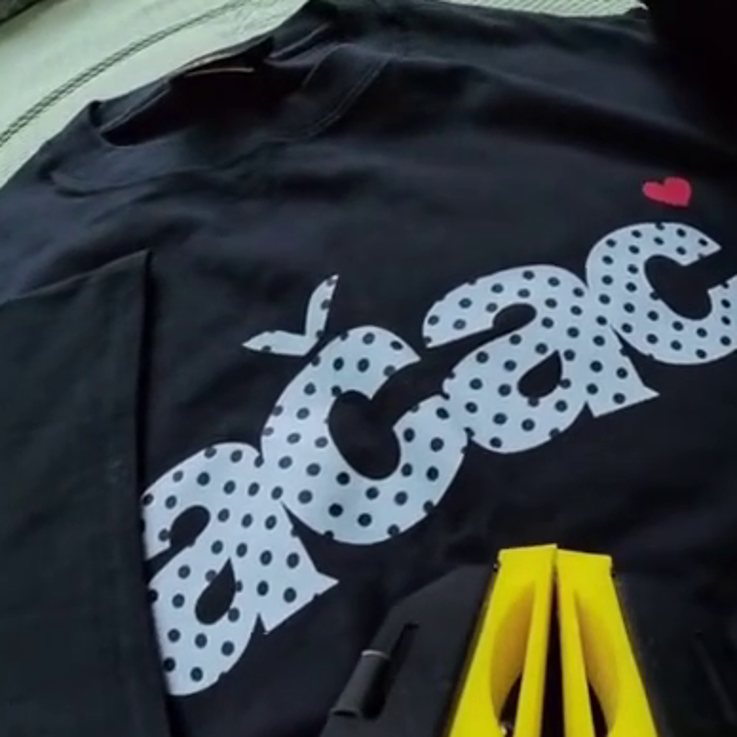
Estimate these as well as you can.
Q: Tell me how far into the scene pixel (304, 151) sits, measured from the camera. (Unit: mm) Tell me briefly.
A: The range from the camera to pixel (304, 151) is 322 mm.
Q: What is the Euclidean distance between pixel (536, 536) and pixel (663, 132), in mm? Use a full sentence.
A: Taking depth into account, pixel (536, 536) and pixel (663, 132) are 265 mm apart.
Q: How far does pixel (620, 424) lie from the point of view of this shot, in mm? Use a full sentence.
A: In this image, the depth of pixel (620, 424) is roughly 214 mm.
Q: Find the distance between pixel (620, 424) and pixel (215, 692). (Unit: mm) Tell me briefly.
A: The straight-line distance between pixel (620, 424) and pixel (215, 692) is 202 mm.
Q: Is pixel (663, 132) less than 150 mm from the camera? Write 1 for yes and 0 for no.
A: 0
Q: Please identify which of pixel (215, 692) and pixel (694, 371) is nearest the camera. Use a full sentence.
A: Of pixel (215, 692) and pixel (694, 371), the shallower in depth is pixel (215, 692).
